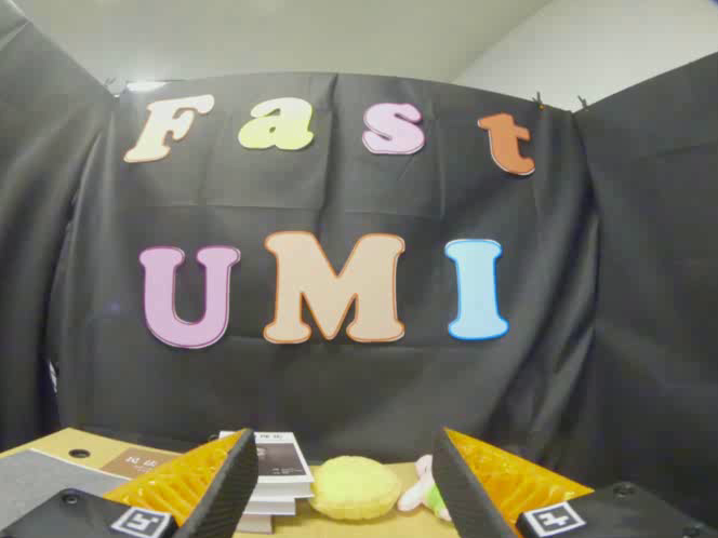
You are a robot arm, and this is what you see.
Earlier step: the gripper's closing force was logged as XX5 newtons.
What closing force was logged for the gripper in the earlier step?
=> XX5 newtons
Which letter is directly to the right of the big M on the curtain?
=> The blue letter I
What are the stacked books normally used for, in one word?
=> Reading
Estimate the true distance between the yellow round plush at x=356, y=487 and the small white plush toy at x=424, y=487. I need it in inches. Roughly is fine.
=> around 5 inches
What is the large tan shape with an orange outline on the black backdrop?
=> The letter M
